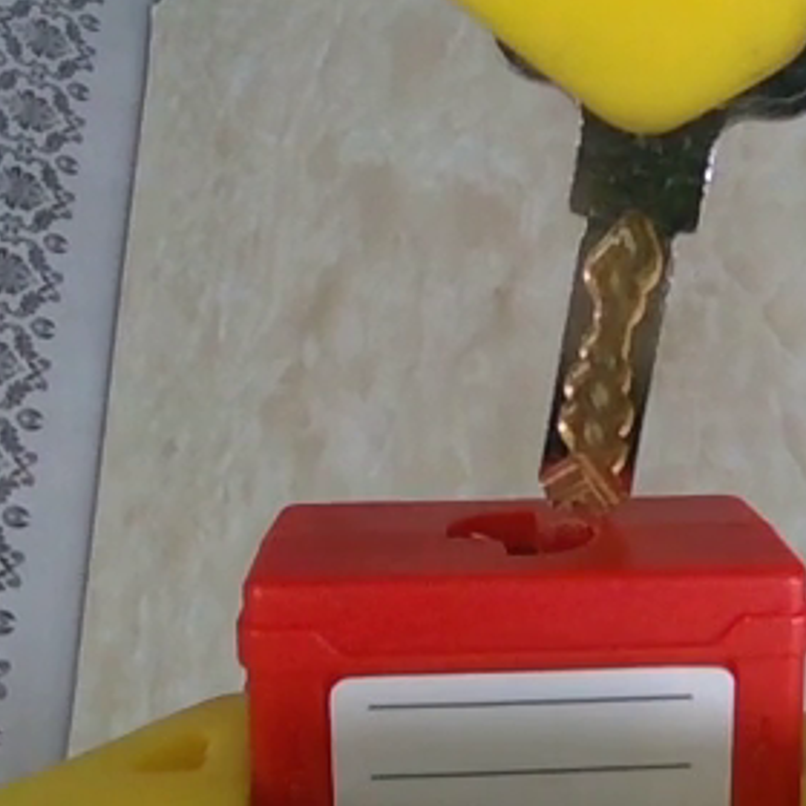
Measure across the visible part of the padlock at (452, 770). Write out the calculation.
Real size ≈ 3.8 cm
Endpoints: (251, 770), (798, 770)
Size in pixels = 798 - 251 = 547 px
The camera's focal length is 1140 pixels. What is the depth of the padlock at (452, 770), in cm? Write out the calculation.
Distance = focal length · real size / size in pixels = 1140 · 3.8 / 547 = 7.9 cm
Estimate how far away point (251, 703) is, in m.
0.073
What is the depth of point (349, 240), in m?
0.532
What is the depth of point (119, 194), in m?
0.755
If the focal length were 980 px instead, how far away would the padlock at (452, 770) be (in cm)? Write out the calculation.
Distance = focal length · real size / size in pixels = 980 · 3.8 / 547 = 6.8 cm
